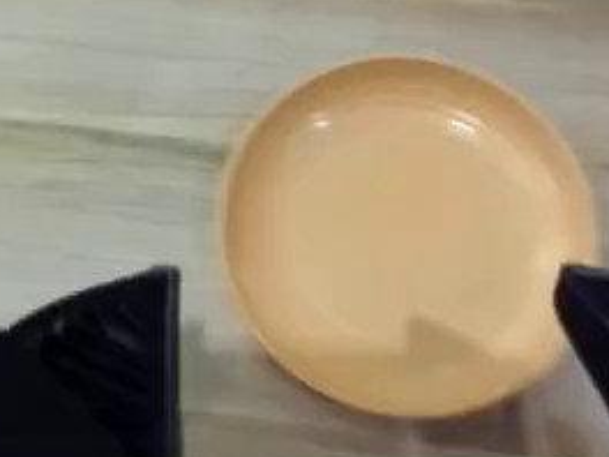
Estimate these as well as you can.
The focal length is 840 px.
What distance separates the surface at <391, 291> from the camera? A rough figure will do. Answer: 44 cm
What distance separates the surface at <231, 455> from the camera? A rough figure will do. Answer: 40 cm
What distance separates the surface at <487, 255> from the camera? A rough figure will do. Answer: 45 cm
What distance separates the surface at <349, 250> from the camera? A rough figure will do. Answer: 44 cm
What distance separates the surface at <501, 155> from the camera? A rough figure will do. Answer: 46 cm
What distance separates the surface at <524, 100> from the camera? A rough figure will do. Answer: 46 cm
